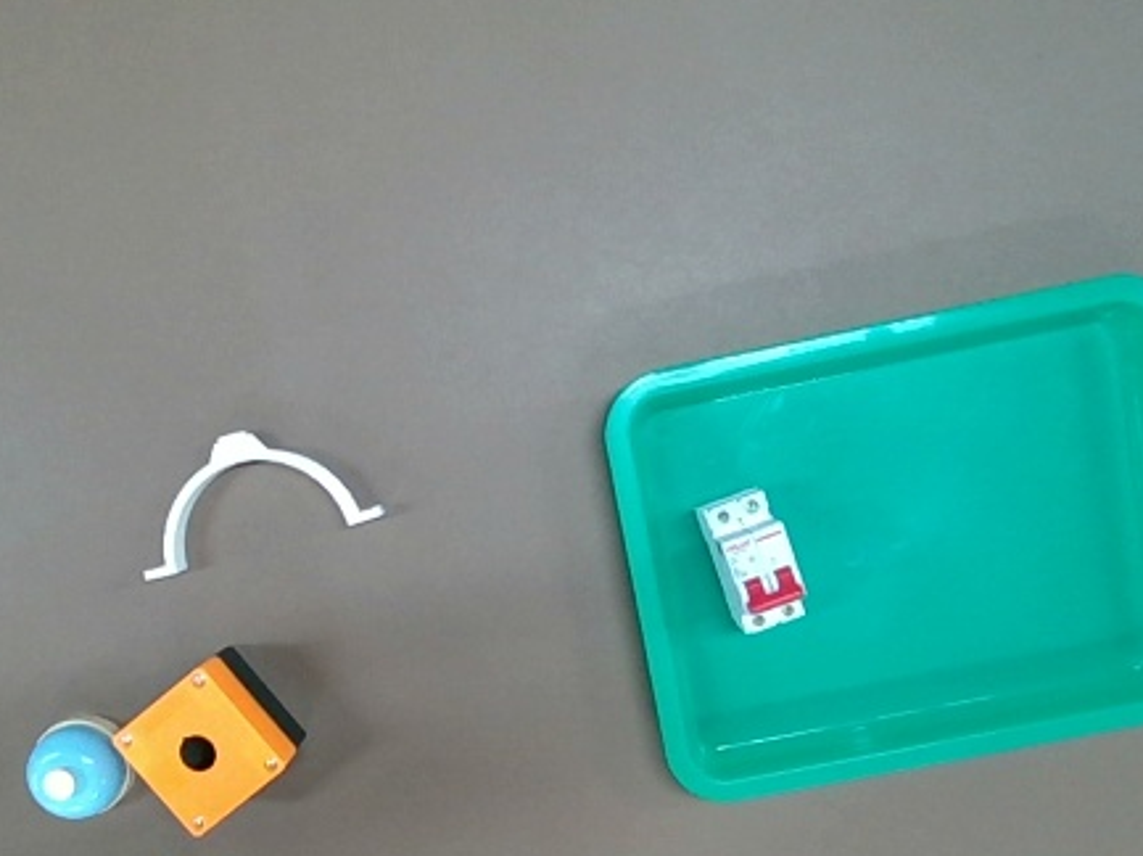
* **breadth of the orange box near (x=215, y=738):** 8.7 cm
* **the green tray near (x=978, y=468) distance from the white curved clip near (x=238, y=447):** 44.5 cm
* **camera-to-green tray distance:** 61.2 cm
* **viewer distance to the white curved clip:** 61.4 cm
